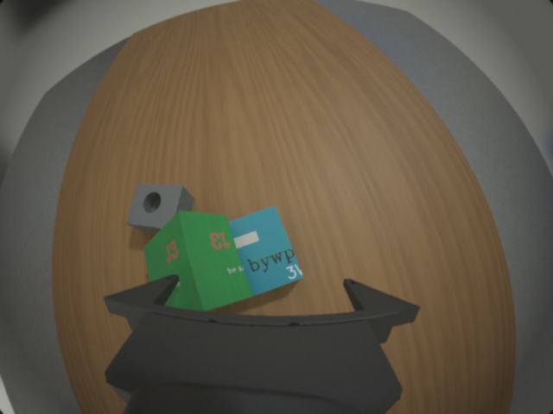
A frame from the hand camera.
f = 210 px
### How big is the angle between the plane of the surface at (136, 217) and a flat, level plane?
0°.

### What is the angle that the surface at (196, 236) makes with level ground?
56°.

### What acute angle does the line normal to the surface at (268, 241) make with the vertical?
0°.

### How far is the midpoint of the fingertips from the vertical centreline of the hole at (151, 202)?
13.9 centimetres.

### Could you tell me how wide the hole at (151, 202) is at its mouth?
2.3 centimetres.

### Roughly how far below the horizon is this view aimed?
69°.

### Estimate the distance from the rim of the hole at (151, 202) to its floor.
1.7 centimetres.

